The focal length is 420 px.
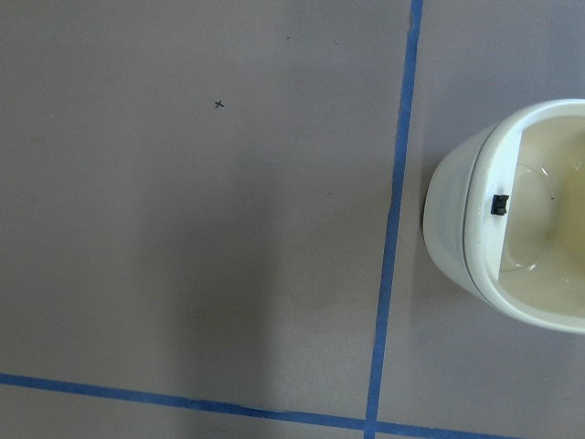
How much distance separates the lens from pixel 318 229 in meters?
0.383

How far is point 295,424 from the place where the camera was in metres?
0.388

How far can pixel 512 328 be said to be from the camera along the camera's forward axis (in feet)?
1.235

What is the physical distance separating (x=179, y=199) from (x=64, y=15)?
202mm

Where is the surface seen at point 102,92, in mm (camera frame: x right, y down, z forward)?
(-176, -115, 389)

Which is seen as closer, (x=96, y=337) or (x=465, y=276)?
(x=465, y=276)

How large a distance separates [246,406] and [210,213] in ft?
0.594

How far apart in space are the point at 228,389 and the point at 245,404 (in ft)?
0.068

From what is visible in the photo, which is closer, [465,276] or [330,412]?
[465,276]

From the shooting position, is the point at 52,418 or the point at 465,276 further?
the point at 52,418

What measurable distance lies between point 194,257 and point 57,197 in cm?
14.1

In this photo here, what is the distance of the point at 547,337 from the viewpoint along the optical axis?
375mm

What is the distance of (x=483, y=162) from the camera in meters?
0.243

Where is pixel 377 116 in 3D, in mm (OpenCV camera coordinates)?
(74, -91, 377)

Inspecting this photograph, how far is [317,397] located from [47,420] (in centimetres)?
25.8

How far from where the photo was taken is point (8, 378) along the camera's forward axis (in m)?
0.401

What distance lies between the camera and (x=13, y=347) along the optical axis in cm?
39.9

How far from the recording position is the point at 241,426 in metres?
0.391

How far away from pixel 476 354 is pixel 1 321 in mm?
443

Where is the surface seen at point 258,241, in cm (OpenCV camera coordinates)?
(-3.2, 2.2, 38.6)

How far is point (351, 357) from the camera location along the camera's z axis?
384 millimetres
